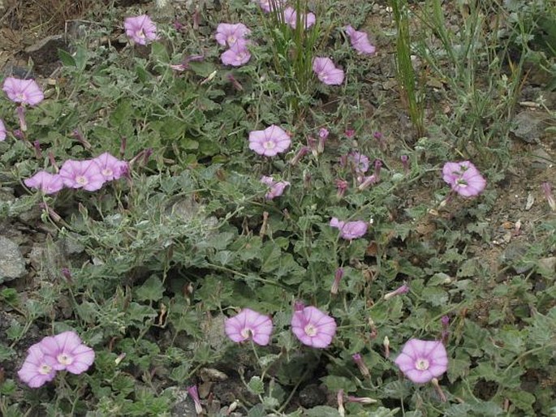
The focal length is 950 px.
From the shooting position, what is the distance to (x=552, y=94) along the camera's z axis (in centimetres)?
357

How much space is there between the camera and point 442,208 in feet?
10.6

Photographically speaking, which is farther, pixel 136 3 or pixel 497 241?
pixel 136 3

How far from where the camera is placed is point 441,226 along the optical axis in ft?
10.5

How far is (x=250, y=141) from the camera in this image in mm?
3268

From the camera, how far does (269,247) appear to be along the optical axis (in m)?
2.98

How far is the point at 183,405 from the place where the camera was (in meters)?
2.73

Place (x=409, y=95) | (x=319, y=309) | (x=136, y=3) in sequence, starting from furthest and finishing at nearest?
1. (x=136, y=3)
2. (x=409, y=95)
3. (x=319, y=309)

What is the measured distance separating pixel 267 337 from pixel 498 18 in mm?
1549

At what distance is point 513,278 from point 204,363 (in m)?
0.96

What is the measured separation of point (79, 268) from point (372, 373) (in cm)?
98

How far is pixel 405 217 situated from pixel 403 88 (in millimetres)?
501

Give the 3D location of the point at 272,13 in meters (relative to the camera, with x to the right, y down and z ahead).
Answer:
(-0.02, -0.71, 3.47)

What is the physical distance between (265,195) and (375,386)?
0.73m

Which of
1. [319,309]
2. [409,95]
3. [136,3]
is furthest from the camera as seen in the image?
[136,3]

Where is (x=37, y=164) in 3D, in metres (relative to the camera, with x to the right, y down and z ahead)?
(-0.81, -0.15, 3.21)

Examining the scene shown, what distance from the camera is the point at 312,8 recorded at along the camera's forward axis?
3.88 meters

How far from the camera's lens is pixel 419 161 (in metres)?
3.38

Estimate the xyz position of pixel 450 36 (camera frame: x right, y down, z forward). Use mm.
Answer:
(643, -645, 3564)

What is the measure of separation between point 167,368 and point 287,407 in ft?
1.21

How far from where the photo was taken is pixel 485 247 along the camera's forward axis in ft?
10.3

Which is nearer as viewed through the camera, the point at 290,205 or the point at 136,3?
the point at 290,205
